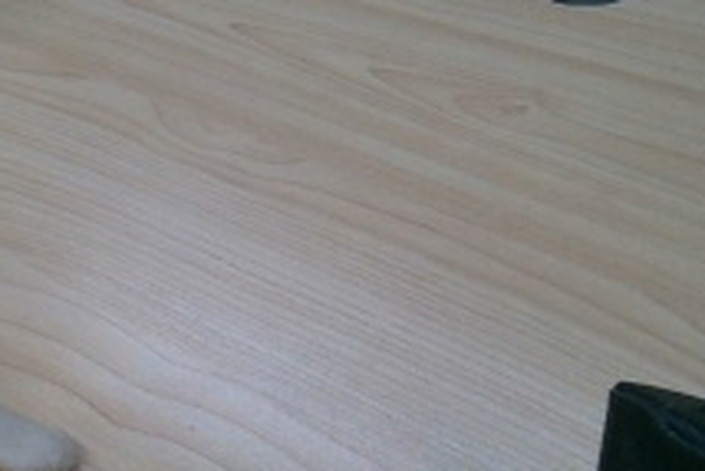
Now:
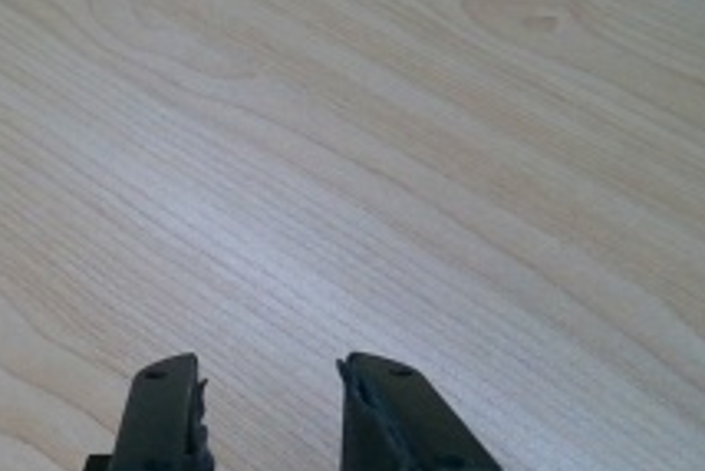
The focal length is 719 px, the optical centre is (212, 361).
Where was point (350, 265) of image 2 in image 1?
[402, 288]
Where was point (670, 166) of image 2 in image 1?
[630, 200]
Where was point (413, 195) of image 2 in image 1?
[441, 236]
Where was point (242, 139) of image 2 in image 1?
[301, 206]
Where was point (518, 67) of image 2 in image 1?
[504, 141]
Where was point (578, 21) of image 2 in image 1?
[543, 106]
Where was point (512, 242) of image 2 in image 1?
[523, 262]
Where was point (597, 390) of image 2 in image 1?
[607, 359]
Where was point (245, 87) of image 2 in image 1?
[297, 169]
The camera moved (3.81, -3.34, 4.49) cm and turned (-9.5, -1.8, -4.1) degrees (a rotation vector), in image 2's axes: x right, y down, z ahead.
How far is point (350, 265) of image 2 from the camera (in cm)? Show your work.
Match in image 1: (402, 288)
Lens distortion: small
With the camera's turn undone = (402, 288) rotated by (9.5, 1.8, 4.1) degrees = (442, 179)
Parallax in x = 442 − 350 = 92 px
Pixels from centre = 442 − 212 = 230 px
Depth = (focal length × move right − pixels from centre × move ahead) ÷ parallax = (719 × 3.81 − 230 × 4.49) ÷ 92 = (2739.39 − 1032.7) ÷ 92 = 1706.69 ÷ 92 = 18.6 cm
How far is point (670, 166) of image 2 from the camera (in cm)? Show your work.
Match in image 1: (630, 200)
Lens distortion: small
With the camera's turn undone = (630, 200) rotated by (9.5, 1.8, 4.1) degrees = (699, 98)
Parallax in y = 98 − 166 = -68 px
Pixels from centre = 98 − 361 = -263 px
Depth = (focal length × move down − pixels from centre × move ahead) ÷ parallax = (719 × (-3.34) − (-263) × 4.49) ÷ (-68) = (-2401.46 − (-1180.87)) ÷ (-68) = -1220.59 ÷ (-68) = 17.9 cm
